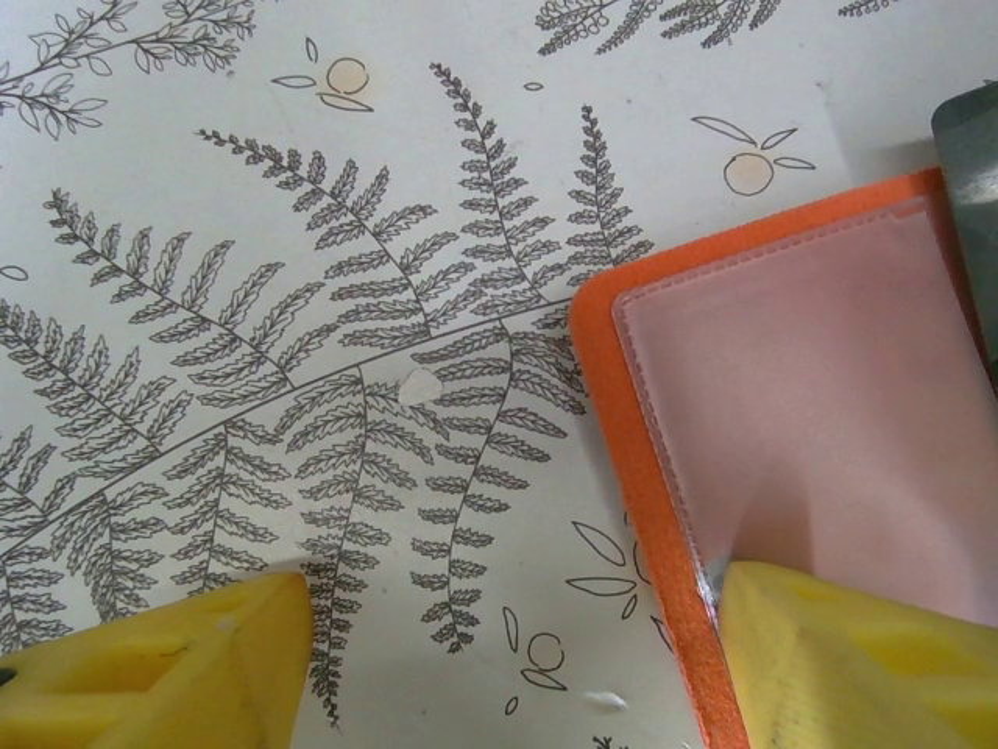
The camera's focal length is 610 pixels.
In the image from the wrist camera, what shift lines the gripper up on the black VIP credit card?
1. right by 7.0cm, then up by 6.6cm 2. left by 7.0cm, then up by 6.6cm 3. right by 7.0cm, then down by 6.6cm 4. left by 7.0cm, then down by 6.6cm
1

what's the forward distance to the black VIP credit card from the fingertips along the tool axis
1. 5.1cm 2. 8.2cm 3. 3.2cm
3

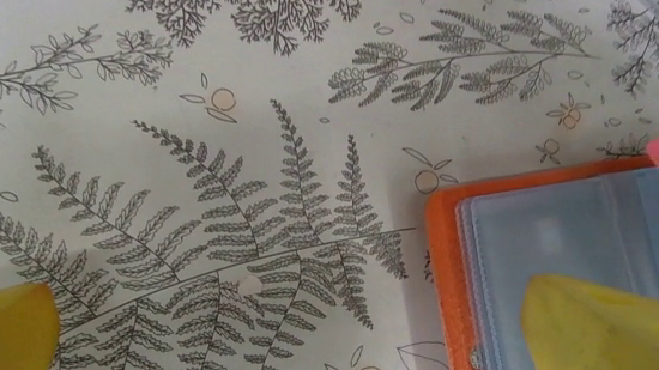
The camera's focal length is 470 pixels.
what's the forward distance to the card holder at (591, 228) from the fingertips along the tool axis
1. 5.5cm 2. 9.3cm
1

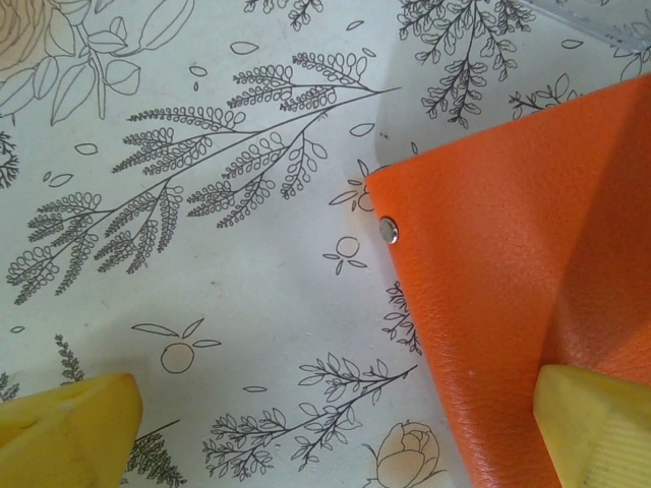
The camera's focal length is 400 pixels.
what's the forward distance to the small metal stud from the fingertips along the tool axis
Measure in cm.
1.7cm

